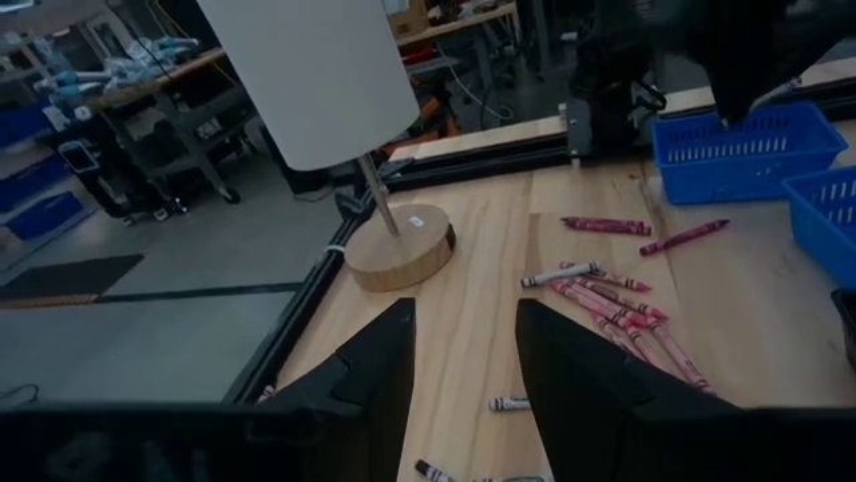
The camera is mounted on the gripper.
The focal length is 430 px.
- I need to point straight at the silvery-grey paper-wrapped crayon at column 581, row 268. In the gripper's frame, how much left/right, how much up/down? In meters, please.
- 0.136m to the right and 0.111m down.
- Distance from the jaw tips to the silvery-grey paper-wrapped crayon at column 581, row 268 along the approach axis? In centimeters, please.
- 29.6cm.
